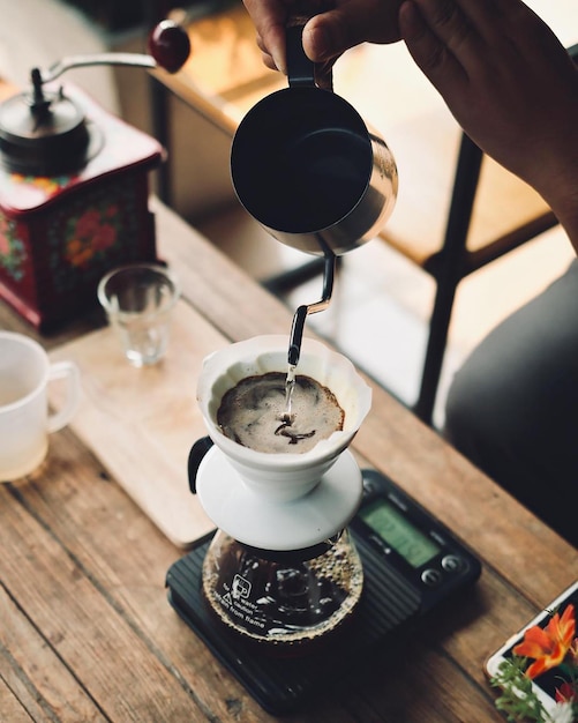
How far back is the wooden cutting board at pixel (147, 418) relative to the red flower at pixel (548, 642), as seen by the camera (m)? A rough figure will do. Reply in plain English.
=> Seen from the camera, the wooden cutting board at pixel (147, 418) lies further off than the red flower at pixel (548, 642) by about 0.34 metres.
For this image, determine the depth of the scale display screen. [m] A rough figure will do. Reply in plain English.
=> Seen from the camera, the scale display screen lies at a depth of 1.07 metres.
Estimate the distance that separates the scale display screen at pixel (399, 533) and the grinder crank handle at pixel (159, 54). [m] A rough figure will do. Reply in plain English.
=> The real-world distance between the scale display screen at pixel (399, 533) and the grinder crank handle at pixel (159, 54) is approximately 0.45 metres.
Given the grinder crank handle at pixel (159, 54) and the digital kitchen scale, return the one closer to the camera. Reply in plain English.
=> Comparing the grinder crank handle at pixel (159, 54) with the digital kitchen scale, the nearer to the camera is the digital kitchen scale.
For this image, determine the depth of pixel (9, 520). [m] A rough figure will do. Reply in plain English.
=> Pixel (9, 520) is at a depth of 1.08 metres.
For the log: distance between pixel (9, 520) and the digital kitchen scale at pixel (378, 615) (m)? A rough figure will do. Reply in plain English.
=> Between pixel (9, 520) and the digital kitchen scale at pixel (378, 615), the distance is 0.29 metres.
